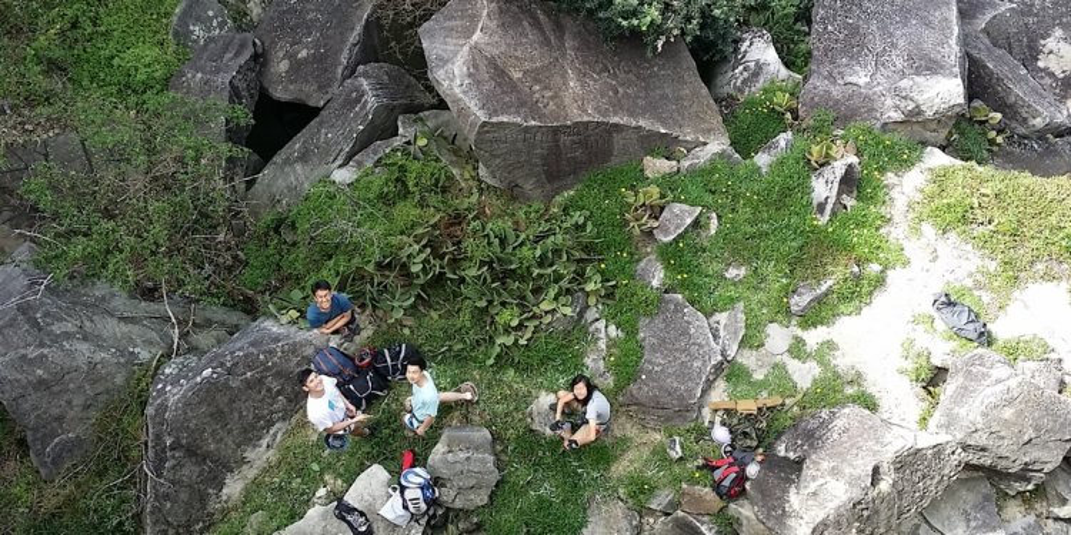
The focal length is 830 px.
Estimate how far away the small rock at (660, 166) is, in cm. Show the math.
Endpoints: (642, 168), (678, 163)
Real span ≈ 43.1 cm
Span in the image = √((678 - 642)² + (168 - 163)²) = 36 px
Depth = focal length × real span / span in the image = 830 × 43.1 / 36 = 993.7 cm
